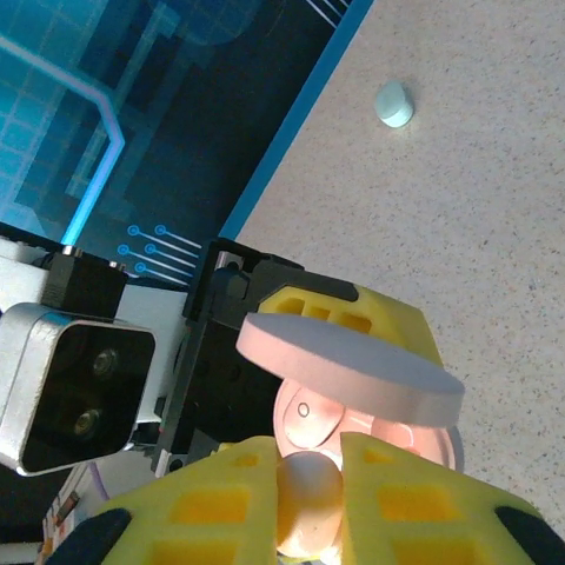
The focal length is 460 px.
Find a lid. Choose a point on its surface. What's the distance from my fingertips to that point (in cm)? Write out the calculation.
Where the fingertips would meet: at (309, 458), depth ≈ 9.3 cm
Lid: at (360, 371), depth ≈ 9.4 cm
Forward = object depth - fingertip depth = 9.4 - 9.3 = 0.1 cm
Right of the fingertips ≈ 1.0 cm
Down from the fingertips ≈ -1.7 cm
Distance = √(forward² + right² + down²) = √(0.1² + 1.0² + (-1.7)²) = 2.0 cm
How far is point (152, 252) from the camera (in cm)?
77.4
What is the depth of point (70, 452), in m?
0.131
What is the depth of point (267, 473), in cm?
7.2
